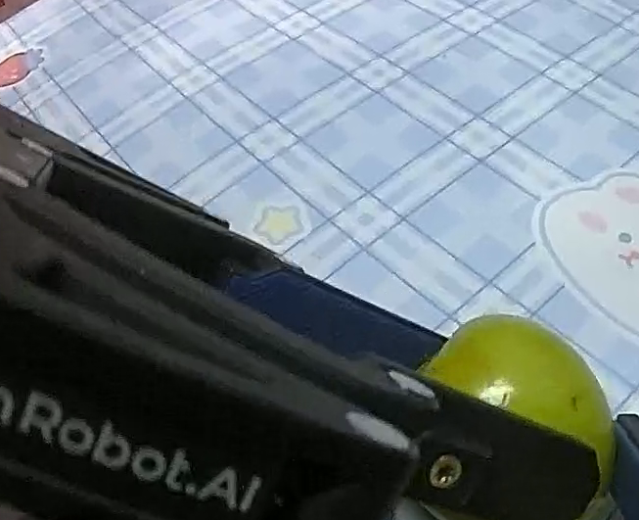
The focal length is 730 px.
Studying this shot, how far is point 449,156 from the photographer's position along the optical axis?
8.93 inches

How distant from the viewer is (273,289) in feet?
0.488

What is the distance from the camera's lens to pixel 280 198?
8.88 inches

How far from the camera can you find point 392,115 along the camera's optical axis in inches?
9.58

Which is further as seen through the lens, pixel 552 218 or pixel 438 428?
pixel 552 218

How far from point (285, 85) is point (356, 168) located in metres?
0.053

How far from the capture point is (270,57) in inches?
10.77

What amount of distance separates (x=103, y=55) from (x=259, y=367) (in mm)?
255

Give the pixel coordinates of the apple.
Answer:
(532,389)

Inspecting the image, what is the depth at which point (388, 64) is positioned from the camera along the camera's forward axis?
0.261m

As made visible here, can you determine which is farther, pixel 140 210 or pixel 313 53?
pixel 313 53

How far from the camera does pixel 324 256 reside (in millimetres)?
209

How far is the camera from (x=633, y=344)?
0.174 meters

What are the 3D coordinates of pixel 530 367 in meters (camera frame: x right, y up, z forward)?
(0.036, -0.019, 0.122)

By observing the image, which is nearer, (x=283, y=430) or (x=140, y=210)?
(x=283, y=430)

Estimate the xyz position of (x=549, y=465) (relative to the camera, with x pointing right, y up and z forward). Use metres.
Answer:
(0.038, -0.036, 0.118)

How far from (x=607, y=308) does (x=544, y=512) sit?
0.078 m

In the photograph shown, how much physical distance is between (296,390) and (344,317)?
75 mm
